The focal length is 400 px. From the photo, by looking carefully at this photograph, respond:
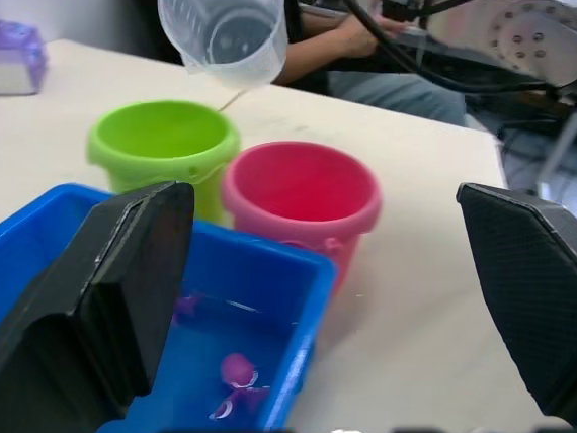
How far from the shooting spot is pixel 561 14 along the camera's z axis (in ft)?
0.808

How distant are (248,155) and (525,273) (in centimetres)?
25.3

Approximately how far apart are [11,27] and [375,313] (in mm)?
715

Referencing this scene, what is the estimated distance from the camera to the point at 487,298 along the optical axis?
0.285 ft

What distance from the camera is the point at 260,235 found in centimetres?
26.3

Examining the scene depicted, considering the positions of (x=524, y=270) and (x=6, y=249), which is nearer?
(x=524, y=270)

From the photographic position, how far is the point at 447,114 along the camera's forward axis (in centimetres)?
84.9

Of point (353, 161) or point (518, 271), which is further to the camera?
point (353, 161)

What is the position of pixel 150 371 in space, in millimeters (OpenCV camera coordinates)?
(-24, 27, 71)

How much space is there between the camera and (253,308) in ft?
0.916

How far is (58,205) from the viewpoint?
273mm

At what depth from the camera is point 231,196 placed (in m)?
0.271

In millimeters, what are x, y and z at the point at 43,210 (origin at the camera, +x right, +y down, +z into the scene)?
(-160, -4, 263)

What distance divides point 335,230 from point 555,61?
0.627 ft

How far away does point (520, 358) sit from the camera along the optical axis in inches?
2.89

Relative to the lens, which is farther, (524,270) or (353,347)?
(353,347)

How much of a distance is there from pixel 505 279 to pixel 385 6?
0.270 meters

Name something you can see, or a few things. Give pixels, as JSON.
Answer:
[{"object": "cup", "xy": [224, 26]}]
